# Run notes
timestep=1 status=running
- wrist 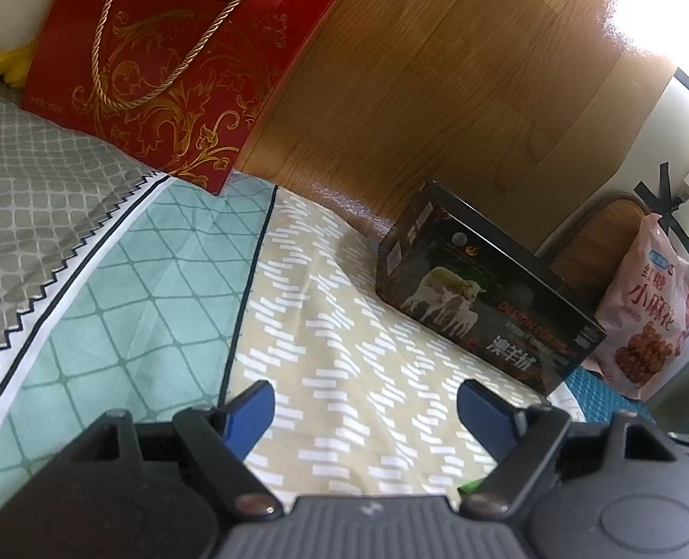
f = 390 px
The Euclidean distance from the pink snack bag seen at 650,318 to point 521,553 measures 51.4 centimeters.
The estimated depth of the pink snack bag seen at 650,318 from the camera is 39.5 centimeters.
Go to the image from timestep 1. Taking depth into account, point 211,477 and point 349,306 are 18.0 centimeters apart.
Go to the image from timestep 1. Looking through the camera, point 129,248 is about 17.1 centimeters away.
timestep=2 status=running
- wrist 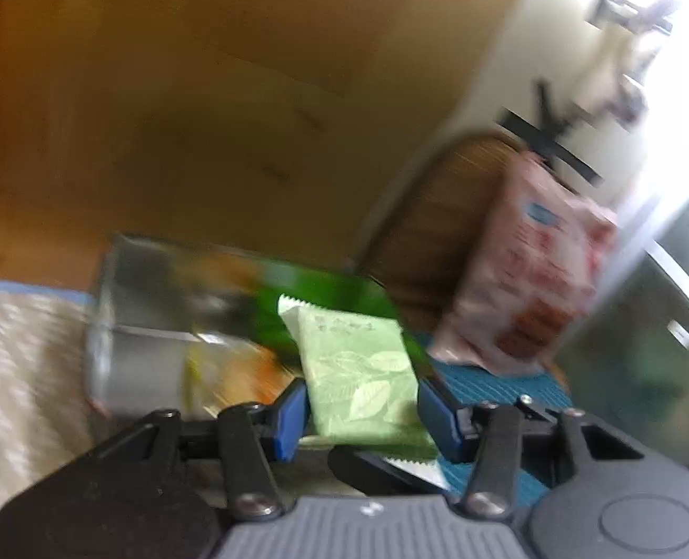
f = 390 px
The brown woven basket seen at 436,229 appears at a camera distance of 37.5 centimeters.
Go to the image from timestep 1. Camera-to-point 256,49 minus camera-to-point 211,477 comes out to 16.9 centimeters.
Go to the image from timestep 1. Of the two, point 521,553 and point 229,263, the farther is point 229,263.
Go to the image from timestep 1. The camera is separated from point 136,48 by 22.5 centimeters.
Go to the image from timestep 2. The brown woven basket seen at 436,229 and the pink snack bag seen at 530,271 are 10.5 centimeters apart.
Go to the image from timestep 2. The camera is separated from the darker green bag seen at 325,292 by 28.9 centimeters.
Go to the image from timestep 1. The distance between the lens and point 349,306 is 24.0 centimeters.
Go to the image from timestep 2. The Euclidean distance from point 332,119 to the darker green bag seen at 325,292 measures 12.9 centimeters.
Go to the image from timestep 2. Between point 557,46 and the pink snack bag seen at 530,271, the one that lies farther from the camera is the pink snack bag seen at 530,271.
